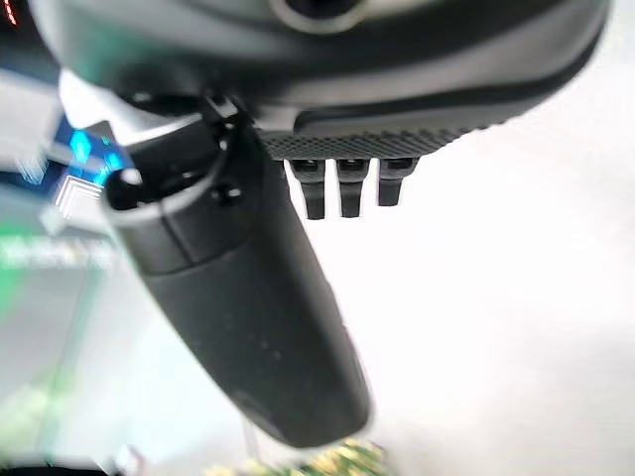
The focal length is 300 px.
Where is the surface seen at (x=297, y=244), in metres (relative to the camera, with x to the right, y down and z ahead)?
(-0.005, -0.001, 0.075)

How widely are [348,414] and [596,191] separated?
2.280ft

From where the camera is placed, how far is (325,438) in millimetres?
100

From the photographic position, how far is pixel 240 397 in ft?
0.275

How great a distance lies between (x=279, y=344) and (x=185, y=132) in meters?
0.056

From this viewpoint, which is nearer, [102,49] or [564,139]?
[102,49]

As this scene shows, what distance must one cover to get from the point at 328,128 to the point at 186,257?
43 mm

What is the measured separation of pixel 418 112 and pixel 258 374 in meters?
0.076

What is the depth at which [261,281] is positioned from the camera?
0.070 meters

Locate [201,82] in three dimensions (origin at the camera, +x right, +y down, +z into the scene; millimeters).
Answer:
(-19, -27, 48)

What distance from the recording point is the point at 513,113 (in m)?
0.064

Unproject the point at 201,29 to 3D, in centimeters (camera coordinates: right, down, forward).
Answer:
(-1.5, -2.9, 4.0)

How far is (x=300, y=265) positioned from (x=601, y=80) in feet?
2.690

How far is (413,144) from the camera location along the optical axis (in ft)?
0.263

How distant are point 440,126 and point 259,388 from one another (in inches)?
3.24

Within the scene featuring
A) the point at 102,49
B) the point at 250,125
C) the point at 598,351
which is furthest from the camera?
the point at 598,351

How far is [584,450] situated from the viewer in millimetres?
485

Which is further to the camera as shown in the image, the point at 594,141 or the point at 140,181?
the point at 594,141

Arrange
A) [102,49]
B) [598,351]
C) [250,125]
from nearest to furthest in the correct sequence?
1. [102,49]
2. [250,125]
3. [598,351]

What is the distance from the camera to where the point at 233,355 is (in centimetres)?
7.8

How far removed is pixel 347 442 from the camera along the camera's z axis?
29.06 inches

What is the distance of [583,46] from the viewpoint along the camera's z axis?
0.173ft

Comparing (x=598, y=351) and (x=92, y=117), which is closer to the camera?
(x=92, y=117)
